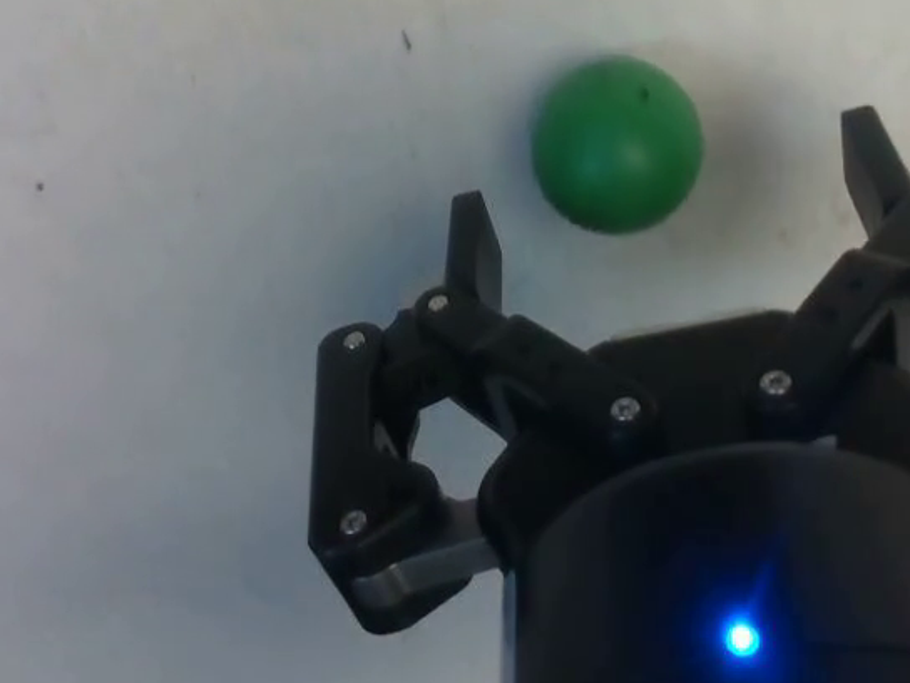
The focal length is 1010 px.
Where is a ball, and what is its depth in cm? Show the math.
Position in the image: (618, 143)
Edges: (617, 56), (617, 233)
Size in pixels = 233 − 56 = 177 px
Actual size ≈ 4.3 cm
Depth = focal length × actual size ÷ size in pixels = 1010 × 4.3 ÷ 177 = 24.5 cm
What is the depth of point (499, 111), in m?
0.28
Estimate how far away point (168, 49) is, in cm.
26.5
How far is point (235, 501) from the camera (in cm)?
36.8
